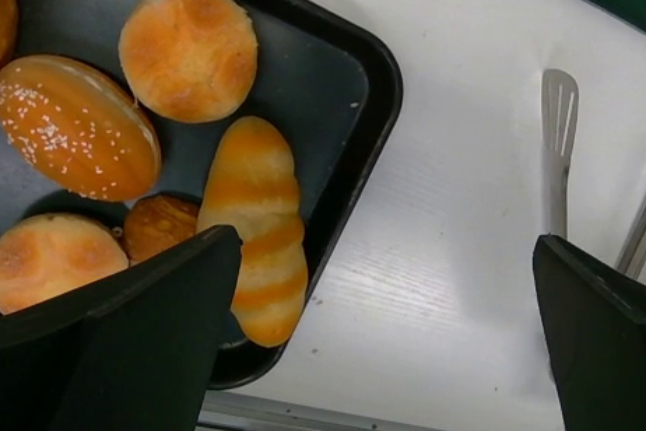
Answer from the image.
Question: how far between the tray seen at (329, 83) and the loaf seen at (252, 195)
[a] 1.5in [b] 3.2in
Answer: b

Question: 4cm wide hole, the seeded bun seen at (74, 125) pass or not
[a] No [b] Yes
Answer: a

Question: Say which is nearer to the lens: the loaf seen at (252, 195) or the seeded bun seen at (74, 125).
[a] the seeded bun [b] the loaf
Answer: a

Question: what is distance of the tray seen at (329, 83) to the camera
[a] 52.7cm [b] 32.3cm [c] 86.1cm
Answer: b

